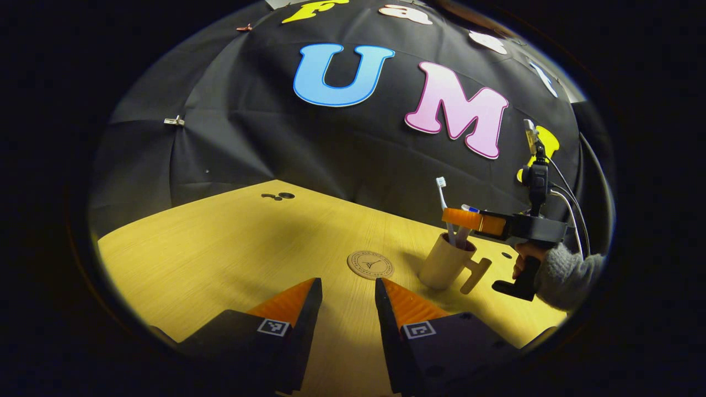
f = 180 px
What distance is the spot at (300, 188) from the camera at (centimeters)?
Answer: 63.6
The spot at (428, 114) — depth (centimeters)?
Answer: 44.2
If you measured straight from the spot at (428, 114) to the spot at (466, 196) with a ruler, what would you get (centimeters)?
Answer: 33.1
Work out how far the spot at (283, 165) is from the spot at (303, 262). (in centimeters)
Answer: 46.9
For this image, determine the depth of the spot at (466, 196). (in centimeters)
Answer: 51.9
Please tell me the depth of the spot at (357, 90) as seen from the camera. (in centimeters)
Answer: 44.0
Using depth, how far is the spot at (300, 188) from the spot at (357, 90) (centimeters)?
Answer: 43.7
